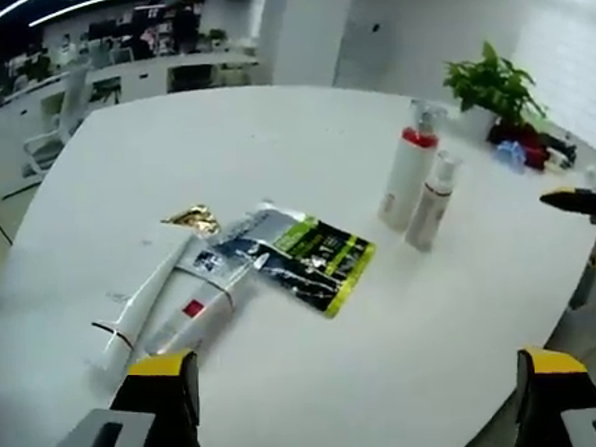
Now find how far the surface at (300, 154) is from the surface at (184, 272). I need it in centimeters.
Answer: 32.4
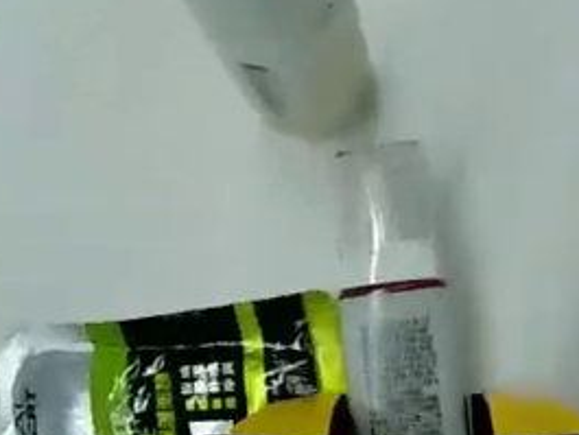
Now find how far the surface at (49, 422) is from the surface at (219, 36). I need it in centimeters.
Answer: 15.5
